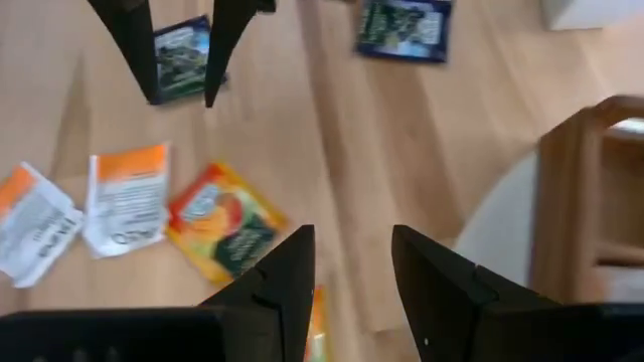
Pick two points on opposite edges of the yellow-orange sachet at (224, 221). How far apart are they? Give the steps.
Actual span ≈ 6.7 cm
Edges: (188, 258), (255, 191)
Span in pixels = √((255 - 188)² + (258 - 191)²) = 95 px
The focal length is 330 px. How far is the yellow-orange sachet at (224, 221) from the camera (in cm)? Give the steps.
Distance from the camera = focal length · actual span / span in pixels = 330 · 6.7 / 95 = 23.3 cm
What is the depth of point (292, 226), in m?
0.236
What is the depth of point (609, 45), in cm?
26.5
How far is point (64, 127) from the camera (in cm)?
26.8
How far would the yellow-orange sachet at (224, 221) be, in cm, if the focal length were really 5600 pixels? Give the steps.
Distance from the camera = focal length · actual span / span in pixels = 5600 · 6.7 / 95 = 394.9 cm
